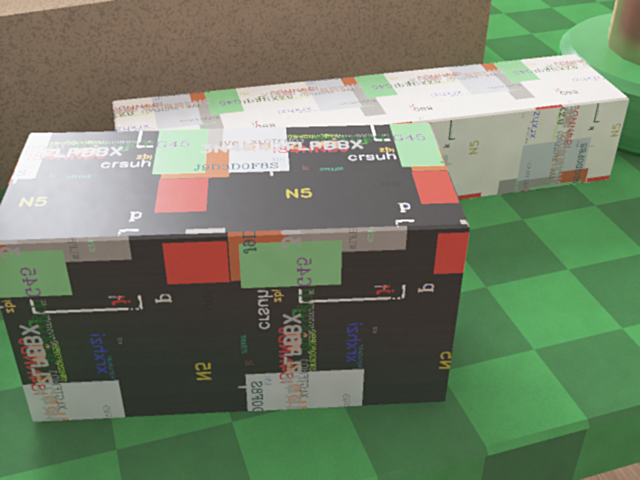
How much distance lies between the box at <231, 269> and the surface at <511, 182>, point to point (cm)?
17.2

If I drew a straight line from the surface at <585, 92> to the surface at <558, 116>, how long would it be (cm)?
1.9

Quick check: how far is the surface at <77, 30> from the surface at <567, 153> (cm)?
20.9

